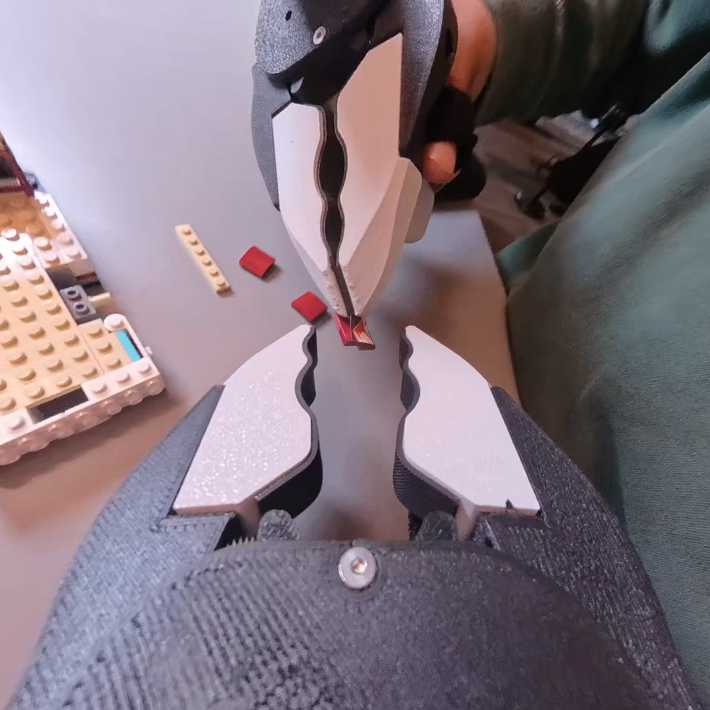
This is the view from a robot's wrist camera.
**Question:** Q: distance between the spot at column 360, row 463 and the spot at column 326, row 483? Use meters. A rough figure will do. Answer in a sentence.
**Answer:** The Euclidean distance from the spot at column 360, row 463 to the spot at column 326, row 483 measures 0.02 m.

**Question:** Can you estimate how far the spot at column 571, row 349 is from the spot at column 172, row 30? Use meters. A rough figure will do. Answer in a sentence.
**Answer:** The estimated distance from the spot at column 571, row 349 to the spot at column 172, row 30 is 0.42 m.

**Question:** Work out whether the spot at column 88, row 273 or the spot at column 42, row 324 is the more distant one. Answer in a sentence.
**Answer:** Of the spot at column 88, row 273 and the spot at column 42, row 324, the more remote from the camera is the spot at column 88, row 273.

